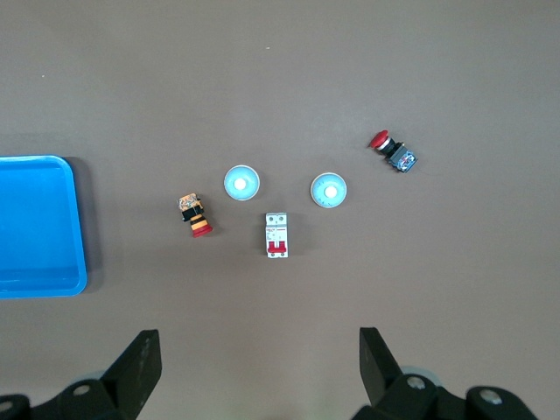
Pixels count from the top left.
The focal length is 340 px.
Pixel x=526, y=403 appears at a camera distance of 682 millimetres.
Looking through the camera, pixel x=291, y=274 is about 649 millimetres away.
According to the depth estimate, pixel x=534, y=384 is 675 millimetres from the camera.
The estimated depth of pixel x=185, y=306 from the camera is 663 millimetres.
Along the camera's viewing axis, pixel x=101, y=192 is 630 millimetres out.
